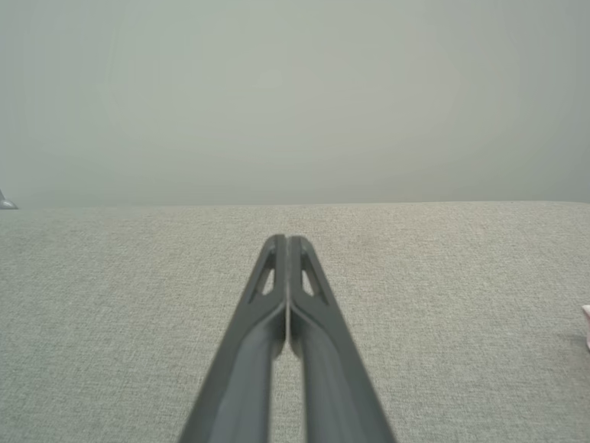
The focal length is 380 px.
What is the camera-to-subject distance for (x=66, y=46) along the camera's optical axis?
1.926ft

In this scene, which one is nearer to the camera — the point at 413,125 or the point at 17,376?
the point at 17,376

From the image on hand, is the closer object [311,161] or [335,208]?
[335,208]

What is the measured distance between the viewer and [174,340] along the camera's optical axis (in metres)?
0.266

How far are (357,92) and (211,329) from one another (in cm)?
45.1

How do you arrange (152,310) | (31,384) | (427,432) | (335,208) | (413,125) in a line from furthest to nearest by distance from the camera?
(413,125), (335,208), (152,310), (31,384), (427,432)

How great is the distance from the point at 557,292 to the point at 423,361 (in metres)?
0.138

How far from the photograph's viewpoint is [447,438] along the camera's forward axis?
20.8 centimetres

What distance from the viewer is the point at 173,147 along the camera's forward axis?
669mm

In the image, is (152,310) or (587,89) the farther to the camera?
(587,89)

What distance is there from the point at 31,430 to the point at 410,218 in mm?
368

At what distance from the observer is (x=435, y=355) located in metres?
0.253

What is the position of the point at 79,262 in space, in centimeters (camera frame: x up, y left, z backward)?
(-3.9, 20.8, -35.3)

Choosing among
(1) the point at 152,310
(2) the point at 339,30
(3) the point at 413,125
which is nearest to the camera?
(1) the point at 152,310

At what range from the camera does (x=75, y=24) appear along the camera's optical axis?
567 millimetres

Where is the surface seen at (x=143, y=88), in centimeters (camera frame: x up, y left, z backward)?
(22.6, 25.7, -61.4)

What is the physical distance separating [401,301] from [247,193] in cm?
46.0

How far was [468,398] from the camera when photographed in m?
0.228

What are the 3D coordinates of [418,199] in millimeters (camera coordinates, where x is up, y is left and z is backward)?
(40, -219, -680)

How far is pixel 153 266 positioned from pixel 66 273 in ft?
0.270

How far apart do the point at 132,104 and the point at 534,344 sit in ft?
2.119

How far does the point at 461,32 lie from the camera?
530 millimetres

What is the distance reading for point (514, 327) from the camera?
27.2cm
